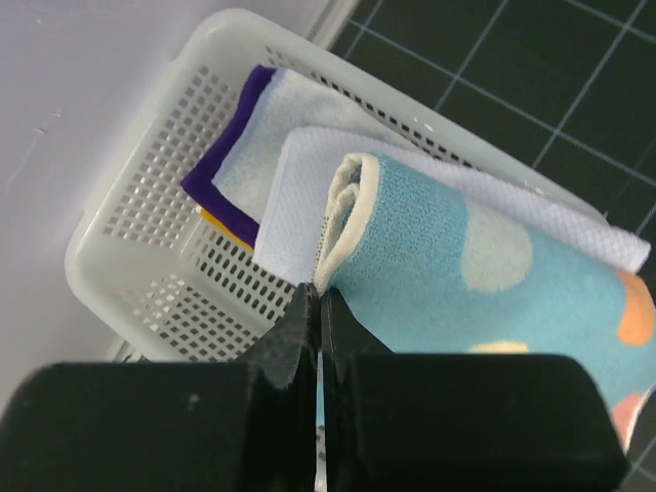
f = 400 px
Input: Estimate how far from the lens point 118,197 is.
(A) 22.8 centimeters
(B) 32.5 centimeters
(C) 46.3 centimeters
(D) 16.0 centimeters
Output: B
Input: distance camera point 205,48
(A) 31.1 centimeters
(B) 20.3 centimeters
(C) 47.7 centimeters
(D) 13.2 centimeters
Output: A
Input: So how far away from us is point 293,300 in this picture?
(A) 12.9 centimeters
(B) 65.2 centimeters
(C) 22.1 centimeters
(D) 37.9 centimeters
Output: A
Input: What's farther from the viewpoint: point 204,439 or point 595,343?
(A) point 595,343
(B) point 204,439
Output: A
